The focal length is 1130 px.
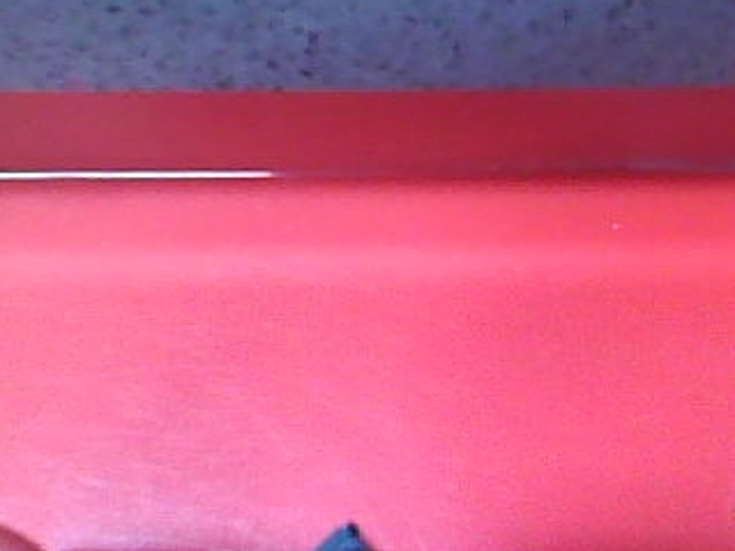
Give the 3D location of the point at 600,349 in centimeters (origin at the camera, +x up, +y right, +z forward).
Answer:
(-1.6, 4.9, 23.8)

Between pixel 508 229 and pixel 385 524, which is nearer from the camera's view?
pixel 385 524

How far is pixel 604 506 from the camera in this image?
0.743 feet

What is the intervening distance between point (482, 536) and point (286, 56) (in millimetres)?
100

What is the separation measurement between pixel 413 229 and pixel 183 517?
78 mm

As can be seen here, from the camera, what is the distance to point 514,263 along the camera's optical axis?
0.245 metres

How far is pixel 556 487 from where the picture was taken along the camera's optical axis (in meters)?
0.228

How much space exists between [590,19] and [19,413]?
136mm

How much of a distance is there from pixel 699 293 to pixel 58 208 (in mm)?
139

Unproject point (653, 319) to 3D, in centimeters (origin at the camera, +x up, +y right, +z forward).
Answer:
(-0.9, 6.0, 24.0)

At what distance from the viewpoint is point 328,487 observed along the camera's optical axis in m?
0.228

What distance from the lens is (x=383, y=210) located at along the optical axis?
249 mm

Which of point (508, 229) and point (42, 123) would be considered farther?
point (508, 229)

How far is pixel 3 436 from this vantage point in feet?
0.757

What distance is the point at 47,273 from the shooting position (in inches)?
9.60

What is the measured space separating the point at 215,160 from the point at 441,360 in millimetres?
64

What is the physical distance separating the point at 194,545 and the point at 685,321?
11.2cm

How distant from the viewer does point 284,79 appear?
20.4cm

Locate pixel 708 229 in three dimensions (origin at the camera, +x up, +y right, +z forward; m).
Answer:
(0.010, 0.073, 0.247)

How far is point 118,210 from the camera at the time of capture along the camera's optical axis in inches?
9.78

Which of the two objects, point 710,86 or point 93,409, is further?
point 93,409
